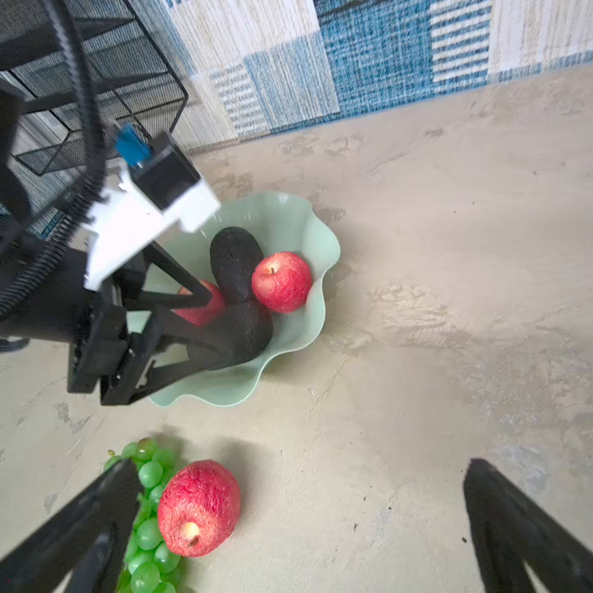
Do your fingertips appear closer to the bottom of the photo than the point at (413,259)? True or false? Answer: true
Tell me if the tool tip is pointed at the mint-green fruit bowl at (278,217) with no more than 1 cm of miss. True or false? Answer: false
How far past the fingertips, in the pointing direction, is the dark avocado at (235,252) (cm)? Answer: 27
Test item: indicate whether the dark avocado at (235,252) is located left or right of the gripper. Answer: left
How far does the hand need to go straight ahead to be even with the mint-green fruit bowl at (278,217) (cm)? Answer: 31
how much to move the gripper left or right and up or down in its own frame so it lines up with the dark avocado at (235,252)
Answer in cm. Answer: 6 to the left, 3 down
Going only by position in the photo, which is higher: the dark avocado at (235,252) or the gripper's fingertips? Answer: the dark avocado at (235,252)
